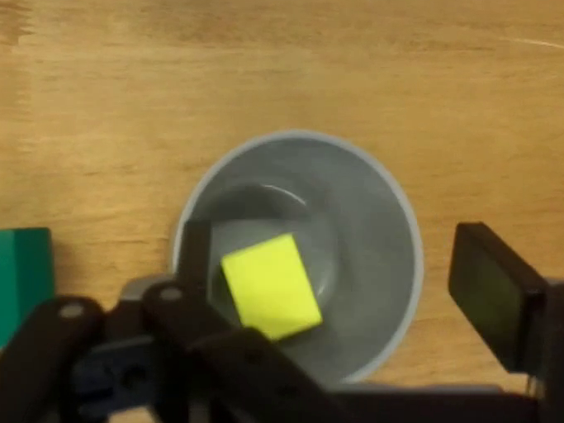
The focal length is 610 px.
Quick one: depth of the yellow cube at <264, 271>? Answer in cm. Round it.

21

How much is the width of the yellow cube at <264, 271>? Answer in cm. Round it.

3

